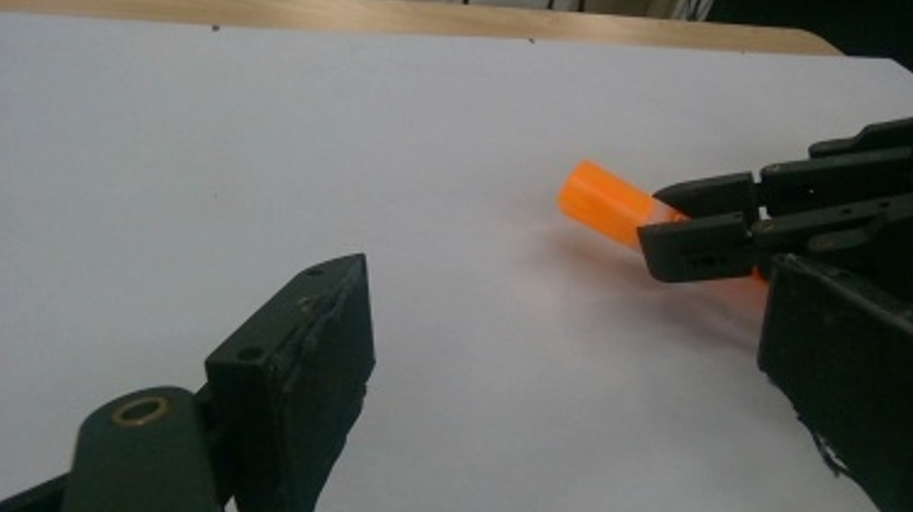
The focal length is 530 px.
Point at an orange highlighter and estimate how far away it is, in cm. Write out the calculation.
Position in the image: (609, 203)
Edges: (608, 236), (633, 186)
Span in pixels = √((633 - 608)² + (236 - 186)²) = 56 px
True span ≈ 2.3 cm
Depth = focal length × true span / span in pixels = 530 × 2.3 / 56 = 21.8 cm
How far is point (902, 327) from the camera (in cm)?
6.8
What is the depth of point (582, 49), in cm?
38.6
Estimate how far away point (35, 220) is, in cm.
19.1
